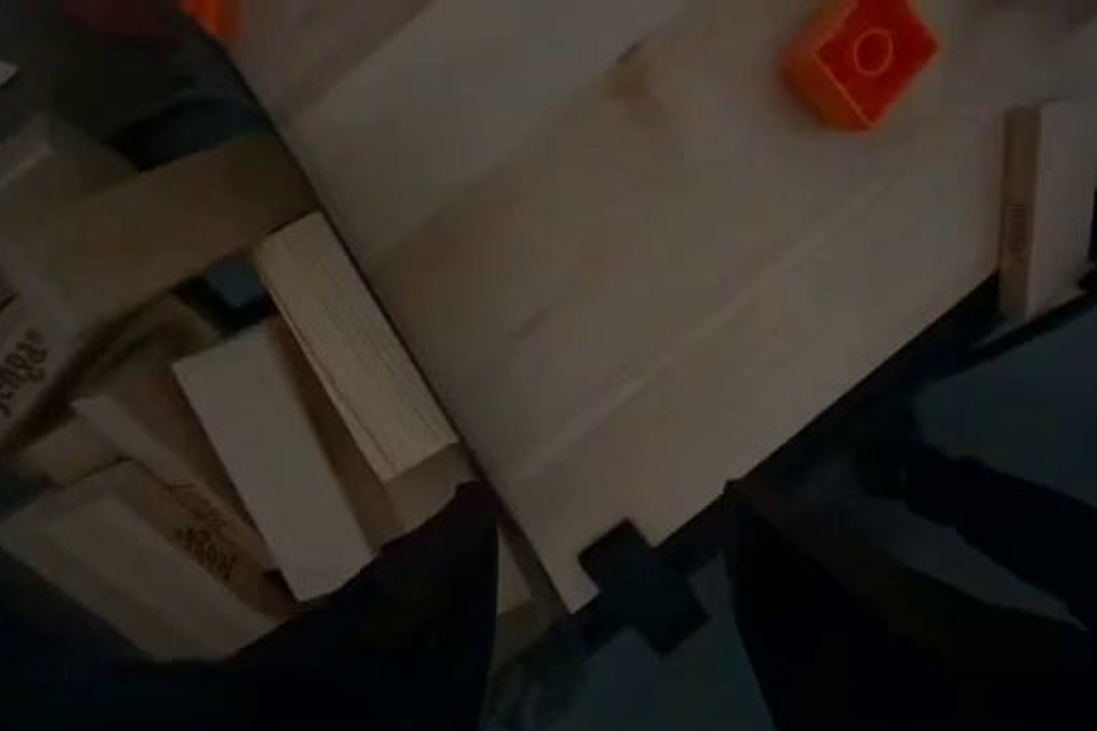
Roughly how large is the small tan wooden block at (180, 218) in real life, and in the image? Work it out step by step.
Actual size ≈ 7.0 cm
Endpoints: (23, 296), (293, 164)
Size in pixels = √((293 - 23)² + (296 - 164)²) = 301 px
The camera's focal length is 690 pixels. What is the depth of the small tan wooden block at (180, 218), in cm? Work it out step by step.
Distance from the camera = focal length × actual size / size in pixels = 690 × 7.0 / 301 = 16.0 cm
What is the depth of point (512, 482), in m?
0.253
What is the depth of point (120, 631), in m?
0.197
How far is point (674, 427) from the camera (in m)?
0.259
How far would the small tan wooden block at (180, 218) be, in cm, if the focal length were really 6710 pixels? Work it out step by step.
Distance from the camera = focal length × actual size / size in pixels = 6710 × 7.0 / 301 = 156.0 cm
